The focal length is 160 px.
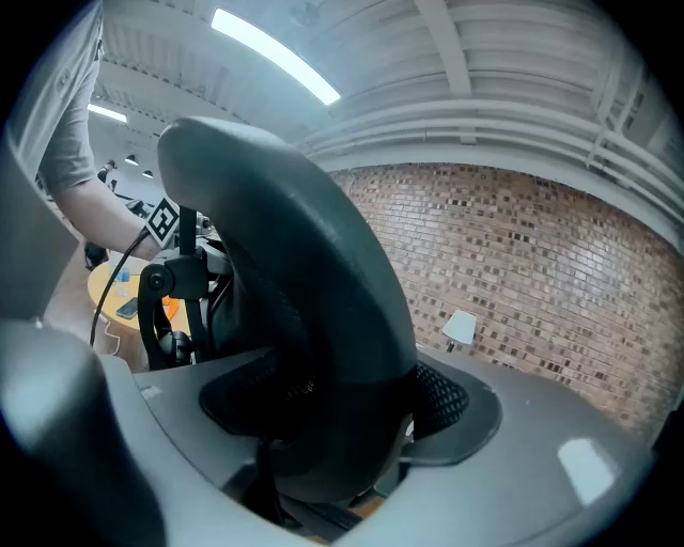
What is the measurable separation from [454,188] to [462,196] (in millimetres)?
100

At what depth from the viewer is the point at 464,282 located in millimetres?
1012

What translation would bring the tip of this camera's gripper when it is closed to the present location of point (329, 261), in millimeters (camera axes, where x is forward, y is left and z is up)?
(-48, -2, 57)

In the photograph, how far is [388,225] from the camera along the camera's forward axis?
1.464 metres

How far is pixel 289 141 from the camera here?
8.179 ft

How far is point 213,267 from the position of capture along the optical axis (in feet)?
0.695

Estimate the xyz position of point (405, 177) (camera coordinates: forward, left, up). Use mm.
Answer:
(1429, -619, 937)

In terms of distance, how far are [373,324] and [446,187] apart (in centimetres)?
160.8

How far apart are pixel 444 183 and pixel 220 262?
1.645 metres

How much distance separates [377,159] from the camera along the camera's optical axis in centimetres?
167.0

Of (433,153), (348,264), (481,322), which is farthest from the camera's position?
(433,153)

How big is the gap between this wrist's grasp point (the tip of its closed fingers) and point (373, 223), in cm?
158.3

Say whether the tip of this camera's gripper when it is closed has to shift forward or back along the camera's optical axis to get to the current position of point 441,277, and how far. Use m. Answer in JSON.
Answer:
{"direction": "forward", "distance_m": 1.013}

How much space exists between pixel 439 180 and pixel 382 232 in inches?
28.71

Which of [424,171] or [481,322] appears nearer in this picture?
[481,322]

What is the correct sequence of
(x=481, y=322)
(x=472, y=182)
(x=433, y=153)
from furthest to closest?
(x=433, y=153)
(x=472, y=182)
(x=481, y=322)

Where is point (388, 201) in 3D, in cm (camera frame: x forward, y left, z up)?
(150.4, -44.5, 69.7)

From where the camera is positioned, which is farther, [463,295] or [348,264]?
[463,295]

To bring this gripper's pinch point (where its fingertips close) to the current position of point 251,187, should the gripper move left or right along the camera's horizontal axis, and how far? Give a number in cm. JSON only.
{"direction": "left", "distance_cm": 2.9}

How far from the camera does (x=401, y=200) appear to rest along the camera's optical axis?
142.4cm

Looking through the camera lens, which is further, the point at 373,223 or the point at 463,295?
the point at 373,223

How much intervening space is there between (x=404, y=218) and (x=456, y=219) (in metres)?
0.450

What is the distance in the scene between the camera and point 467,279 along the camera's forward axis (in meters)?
1.002

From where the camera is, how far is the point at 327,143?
1770mm

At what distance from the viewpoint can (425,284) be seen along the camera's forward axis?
118.4cm

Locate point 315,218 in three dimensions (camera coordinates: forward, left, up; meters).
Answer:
(0.057, 0.010, 0.019)

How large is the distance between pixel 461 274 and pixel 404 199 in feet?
2.772
